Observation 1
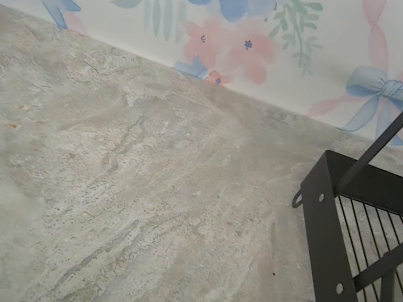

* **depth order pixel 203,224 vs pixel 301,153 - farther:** Pixel 301,153.
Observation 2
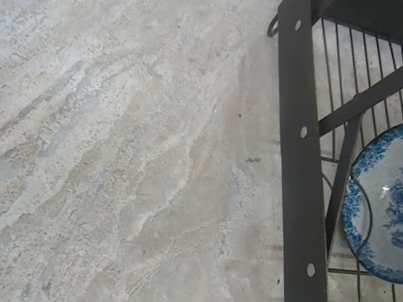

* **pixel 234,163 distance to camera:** 31 cm.
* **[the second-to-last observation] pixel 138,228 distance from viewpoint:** 32 cm.
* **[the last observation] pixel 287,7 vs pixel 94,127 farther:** Pixel 287,7.
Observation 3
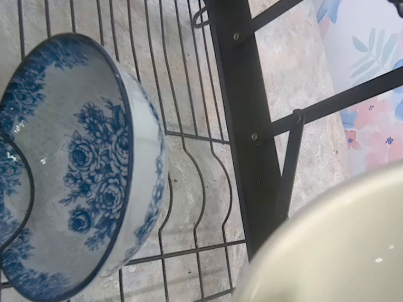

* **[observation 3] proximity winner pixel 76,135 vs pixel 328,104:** Pixel 76,135.
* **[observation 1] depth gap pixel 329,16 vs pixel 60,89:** 9 cm.
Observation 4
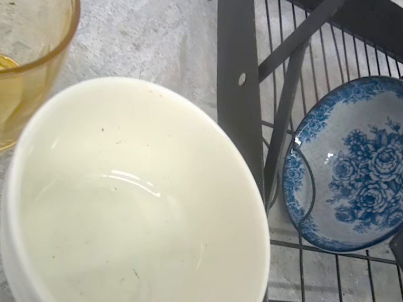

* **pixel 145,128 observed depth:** 19 cm.
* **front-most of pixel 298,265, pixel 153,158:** Pixel 153,158.
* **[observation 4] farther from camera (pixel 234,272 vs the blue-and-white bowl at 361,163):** The blue-and-white bowl at 361,163.
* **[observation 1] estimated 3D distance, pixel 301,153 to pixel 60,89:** 32 cm.
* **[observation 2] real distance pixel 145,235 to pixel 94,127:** 9 cm.
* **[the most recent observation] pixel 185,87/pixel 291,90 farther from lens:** Pixel 185,87.
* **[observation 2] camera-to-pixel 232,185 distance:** 30 cm.
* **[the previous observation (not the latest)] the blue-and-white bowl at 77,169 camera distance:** 22 cm.
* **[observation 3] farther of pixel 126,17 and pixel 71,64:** Pixel 126,17.
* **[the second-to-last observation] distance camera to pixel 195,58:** 38 cm.
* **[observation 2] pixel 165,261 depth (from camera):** 26 cm.
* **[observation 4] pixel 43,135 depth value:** 14 cm.
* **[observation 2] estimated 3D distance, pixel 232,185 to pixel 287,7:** 16 cm.
